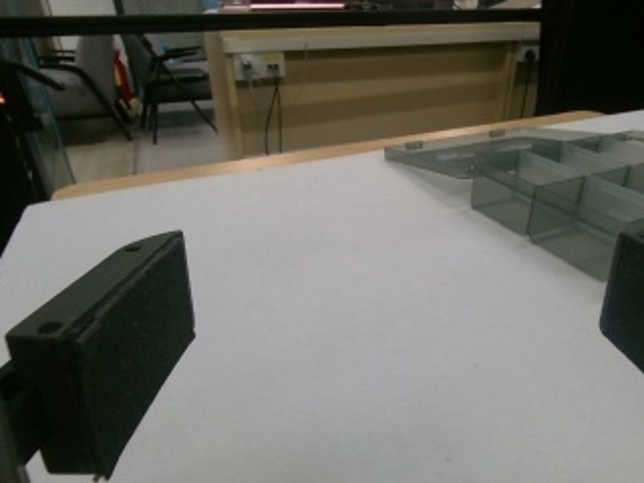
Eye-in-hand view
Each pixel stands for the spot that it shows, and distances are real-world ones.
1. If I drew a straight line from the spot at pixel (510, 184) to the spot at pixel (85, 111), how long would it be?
about 9.8 ft
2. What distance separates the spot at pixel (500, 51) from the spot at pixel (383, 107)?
about 1.8 ft
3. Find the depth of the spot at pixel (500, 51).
about 5.7 ft
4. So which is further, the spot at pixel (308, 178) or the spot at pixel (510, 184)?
the spot at pixel (308, 178)
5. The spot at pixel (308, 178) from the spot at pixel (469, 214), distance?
about 0.5 ft
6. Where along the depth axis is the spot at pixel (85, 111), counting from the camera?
about 8.9 ft
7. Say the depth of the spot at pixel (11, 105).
about 4.0 ft
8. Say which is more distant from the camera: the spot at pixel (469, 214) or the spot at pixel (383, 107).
the spot at pixel (383, 107)
